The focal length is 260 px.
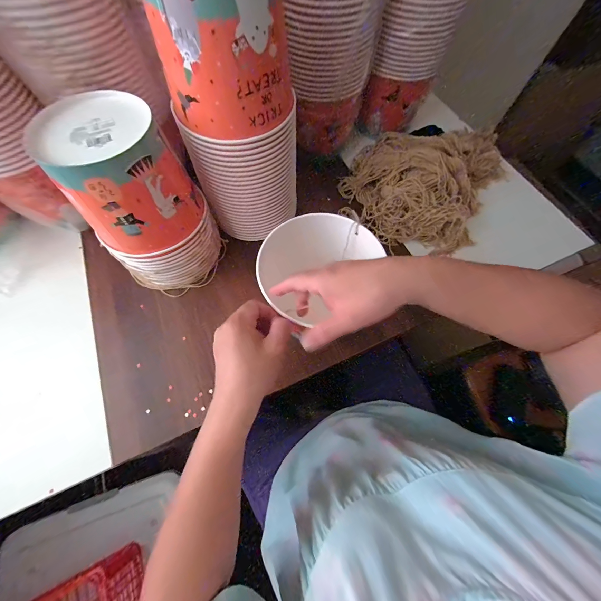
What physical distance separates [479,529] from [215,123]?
457 millimetres

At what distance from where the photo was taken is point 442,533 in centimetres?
20.9

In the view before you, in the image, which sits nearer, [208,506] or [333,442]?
[208,506]

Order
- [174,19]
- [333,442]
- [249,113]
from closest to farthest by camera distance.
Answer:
[174,19]
[249,113]
[333,442]

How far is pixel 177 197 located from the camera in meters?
0.344

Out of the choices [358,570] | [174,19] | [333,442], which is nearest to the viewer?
[358,570]

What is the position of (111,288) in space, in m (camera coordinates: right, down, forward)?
(-0.335, -0.021, 0.459)

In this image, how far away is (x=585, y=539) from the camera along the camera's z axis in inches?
6.54

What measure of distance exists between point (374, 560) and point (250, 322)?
0.728 ft

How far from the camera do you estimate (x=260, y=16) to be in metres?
0.241

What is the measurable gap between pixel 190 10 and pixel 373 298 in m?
0.295

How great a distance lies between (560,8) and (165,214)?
700 millimetres

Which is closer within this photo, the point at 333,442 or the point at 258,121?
the point at 258,121

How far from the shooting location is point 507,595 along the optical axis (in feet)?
0.529

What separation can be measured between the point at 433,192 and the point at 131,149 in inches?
18.25

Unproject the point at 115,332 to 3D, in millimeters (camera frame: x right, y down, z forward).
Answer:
(-303, 53, 425)

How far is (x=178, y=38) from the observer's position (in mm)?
244

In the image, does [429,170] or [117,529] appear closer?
[429,170]

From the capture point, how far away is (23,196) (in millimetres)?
415

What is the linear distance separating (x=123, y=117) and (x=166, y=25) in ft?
0.367

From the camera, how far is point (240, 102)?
0.287 m

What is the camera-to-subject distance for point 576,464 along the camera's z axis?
208 millimetres

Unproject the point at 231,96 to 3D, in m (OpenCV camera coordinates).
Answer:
(-0.074, -0.220, 0.280)
